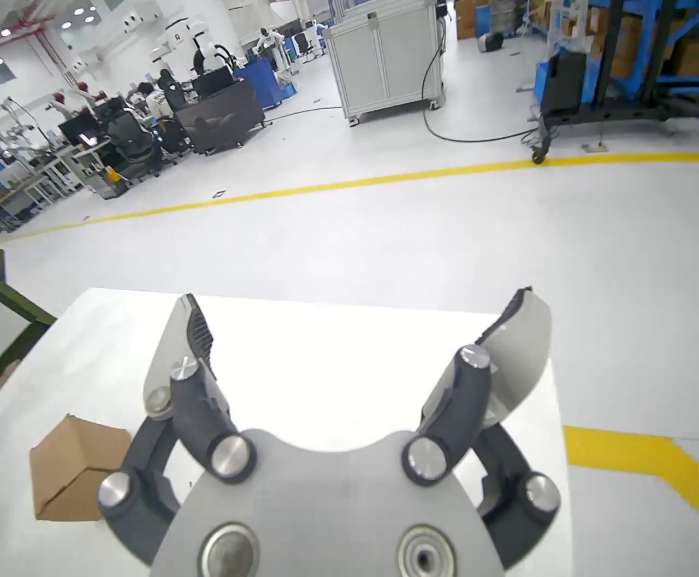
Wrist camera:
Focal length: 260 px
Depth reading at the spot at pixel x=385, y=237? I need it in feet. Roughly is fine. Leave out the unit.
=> 5
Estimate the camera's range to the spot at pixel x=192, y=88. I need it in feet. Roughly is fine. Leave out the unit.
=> 9
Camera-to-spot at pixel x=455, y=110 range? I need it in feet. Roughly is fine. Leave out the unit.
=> 8
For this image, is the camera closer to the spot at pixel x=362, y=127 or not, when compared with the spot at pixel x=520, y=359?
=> no
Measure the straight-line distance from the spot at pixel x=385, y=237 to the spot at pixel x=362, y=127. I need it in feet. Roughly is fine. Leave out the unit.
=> 6
